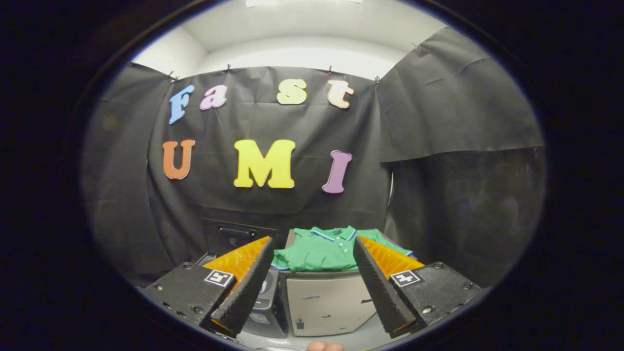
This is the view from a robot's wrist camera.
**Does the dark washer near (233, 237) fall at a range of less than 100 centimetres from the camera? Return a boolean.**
true

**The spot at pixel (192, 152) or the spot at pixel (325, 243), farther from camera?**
spot at pixel (192, 152)

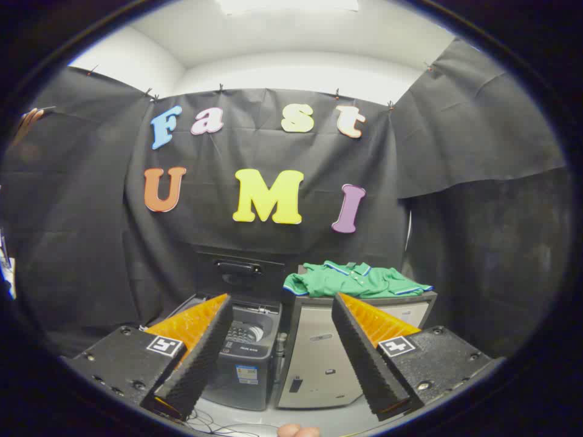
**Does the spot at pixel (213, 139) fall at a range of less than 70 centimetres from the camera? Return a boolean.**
false

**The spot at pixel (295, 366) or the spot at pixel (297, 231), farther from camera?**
spot at pixel (297, 231)

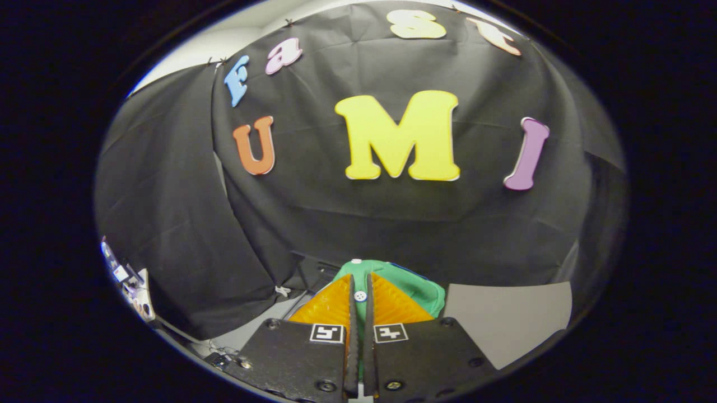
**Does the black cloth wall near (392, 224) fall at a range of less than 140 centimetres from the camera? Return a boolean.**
true

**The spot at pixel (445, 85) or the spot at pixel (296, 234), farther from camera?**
spot at pixel (296, 234)

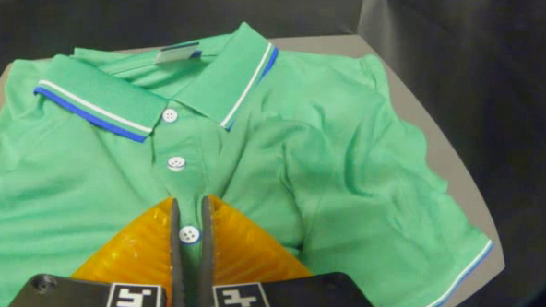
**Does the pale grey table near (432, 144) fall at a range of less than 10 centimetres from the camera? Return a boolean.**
false

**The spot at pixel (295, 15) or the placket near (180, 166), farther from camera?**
spot at pixel (295, 15)

